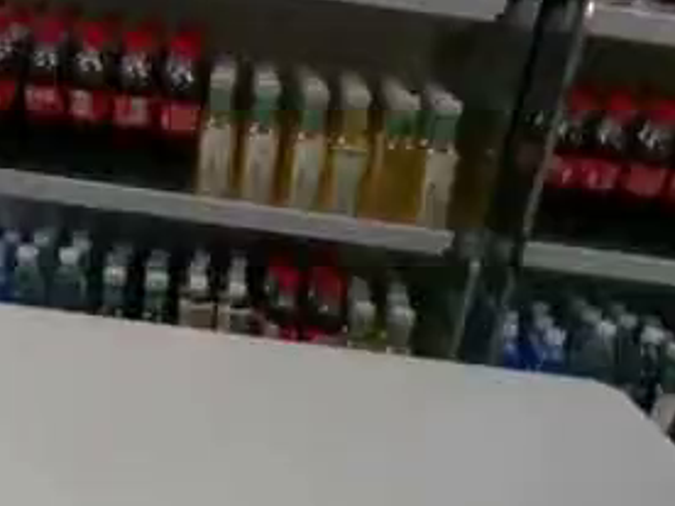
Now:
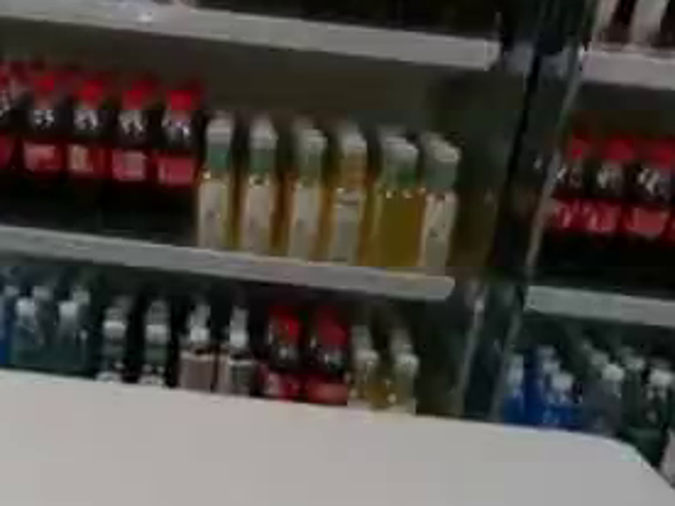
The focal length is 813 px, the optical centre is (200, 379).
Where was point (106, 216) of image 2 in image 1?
[108, 162]
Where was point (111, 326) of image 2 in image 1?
[111, 273]
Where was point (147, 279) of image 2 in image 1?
[148, 228]
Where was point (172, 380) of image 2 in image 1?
[172, 322]
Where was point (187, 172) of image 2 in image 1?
[189, 120]
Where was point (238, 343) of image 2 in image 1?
[237, 292]
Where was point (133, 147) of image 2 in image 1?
[136, 93]
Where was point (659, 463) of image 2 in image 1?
[646, 419]
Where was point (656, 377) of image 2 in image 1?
[648, 335]
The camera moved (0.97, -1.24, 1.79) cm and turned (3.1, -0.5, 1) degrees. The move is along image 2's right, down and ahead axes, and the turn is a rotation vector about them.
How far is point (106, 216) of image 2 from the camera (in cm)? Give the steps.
Same point in image 1: (108, 162)
Lens distortion: small
With the camera's turn undone = (108, 162) rotated by (-3.1, 0.5, -1) degrees = (113, 210)
Disparity in x = 113 − 106 = 7 px, too small to triangulate
Depth ≈ 134.8 cm
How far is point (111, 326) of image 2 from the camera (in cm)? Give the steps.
Same point in image 1: (111, 273)
Lens distortion: small
With the camera's turn undone = (111, 273) rotated by (-3.1, 0.5, -1) degrees = (117, 319)
Disparity in y = 319 − 326 = -7 px, too small to triangulate
Depth ≈ 138.9 cm
